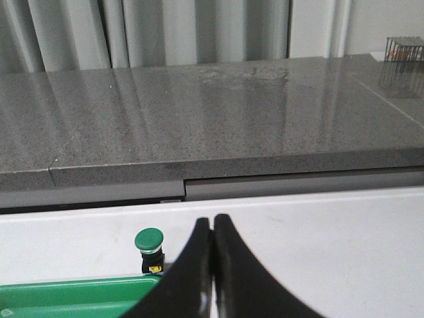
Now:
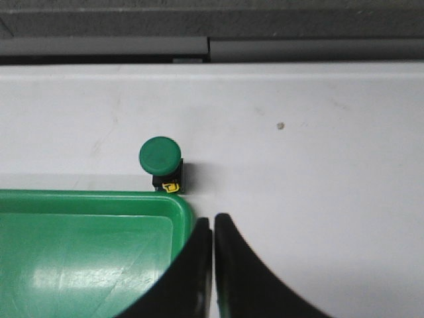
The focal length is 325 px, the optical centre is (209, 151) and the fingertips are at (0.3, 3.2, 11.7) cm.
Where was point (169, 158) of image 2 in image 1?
[155, 239]
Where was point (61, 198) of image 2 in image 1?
[71, 286]
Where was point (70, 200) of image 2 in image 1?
[78, 288]
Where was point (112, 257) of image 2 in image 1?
out of view
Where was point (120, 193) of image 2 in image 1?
[117, 278]
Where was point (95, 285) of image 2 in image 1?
out of view
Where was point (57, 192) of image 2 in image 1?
[69, 282]
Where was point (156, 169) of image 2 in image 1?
[145, 246]
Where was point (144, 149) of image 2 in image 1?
[138, 235]
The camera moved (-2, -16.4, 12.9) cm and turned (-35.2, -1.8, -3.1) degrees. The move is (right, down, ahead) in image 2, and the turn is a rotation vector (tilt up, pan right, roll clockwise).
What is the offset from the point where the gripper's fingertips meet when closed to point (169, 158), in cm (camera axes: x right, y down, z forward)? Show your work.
Match in image 1: (155, 239)
Lens distortion: small
Corrected for the turn = (155, 239) rotated by (35.2, 1.8, 3.1) degrees = (165, 30)
Disparity in y = 30 - 158 = -128 px
Pixels from centre = 30 - 151 = -121 px
Depth = (focal length * move down - pixels from centre * move ahead) / disparity = (325 * (-16.4) - (-121) * 12.9) / (-128) = (-5330 - (-1560.9)) / (-128) = -3769.1 / (-128) = 29.4 cm
Right of the camera = (x - centre x) * depth / focal length = (169 - 209) * 29.4 / 325 = -3.6 cm
Down from the camera = (y - centre y) * depth / focal length = (158 - 151) * 29.4 / 325 = 0.6 cm
Offset = (right, down, depth) - fingertips = (-3.6, 0.6, 29.4) - (0.3, 3.2, 11.7) = (-3.9, -2.6, 17.7) cm
If I closed now, would that point be between the fingertips? no
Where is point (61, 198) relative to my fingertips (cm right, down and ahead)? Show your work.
Match in image 1: (71, 286)
Lens distortion: small
Corrected for the turn = (71, 286) rotated by (35.2, 1.8, 3.1) degrees = (88, 71)
Disparity in y = 71 - 198 = -127 px
Pixels from centre = 71 - 151 = -80 px
Depth = (focal length * move down - pixels from centre * move ahead) / disparity = (325 * (-16.4) - (-80) * 12.9) / (-127) = (-5330 - (-1032)) / (-127) = -4298 / (-127) = 33.8 cm
Right of the camera = (x - centre x) * depth / focal length = (61 - 209) * 33.8 / 325 = -15.4 cm
Down from the camera = (y - centre y) * depth / focal length = (198 - 151) * 33.8 / 325 = 4.9 cm
Offset = (right, down, depth) - fingertips = (-15.4, 4.9, 33.8) - (0.3, 3.2, 11.7) = (-15.7, 1.7, 22.1) cm
If I closed now, would that point be between the fingertips? no
